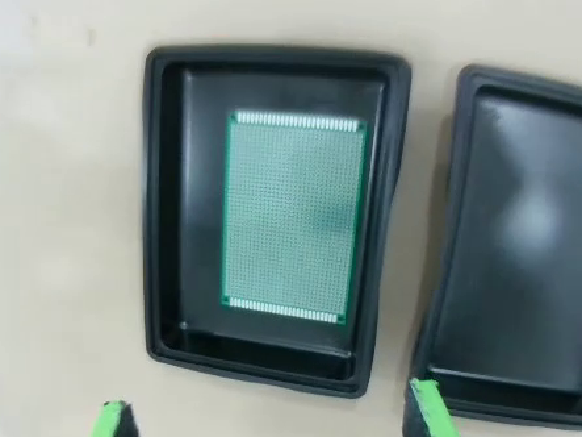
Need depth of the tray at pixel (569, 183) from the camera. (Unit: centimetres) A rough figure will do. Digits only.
23
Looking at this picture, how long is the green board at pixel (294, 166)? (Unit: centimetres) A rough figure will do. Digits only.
12
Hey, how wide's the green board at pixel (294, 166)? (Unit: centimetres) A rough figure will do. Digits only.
8
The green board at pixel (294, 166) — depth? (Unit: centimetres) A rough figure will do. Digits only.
26
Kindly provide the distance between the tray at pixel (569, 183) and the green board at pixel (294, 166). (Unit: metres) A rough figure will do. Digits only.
0.16
